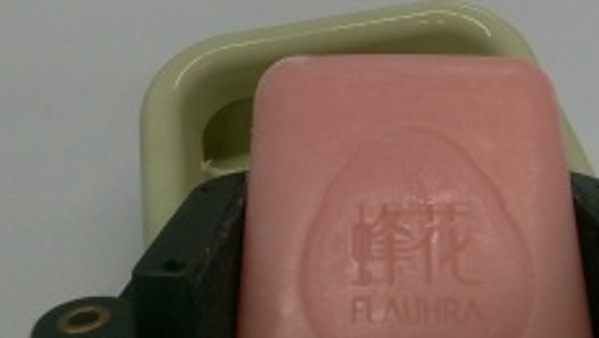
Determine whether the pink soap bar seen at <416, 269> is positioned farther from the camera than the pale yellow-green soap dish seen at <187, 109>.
No.
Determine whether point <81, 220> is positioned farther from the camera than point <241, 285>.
Yes.
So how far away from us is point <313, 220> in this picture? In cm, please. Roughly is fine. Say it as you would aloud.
Seven centimetres.
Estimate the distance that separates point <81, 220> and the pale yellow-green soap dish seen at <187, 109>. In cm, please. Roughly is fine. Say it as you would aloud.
Four centimetres.
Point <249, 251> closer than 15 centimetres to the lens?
Yes.
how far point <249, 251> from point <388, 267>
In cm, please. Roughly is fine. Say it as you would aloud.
Two centimetres.
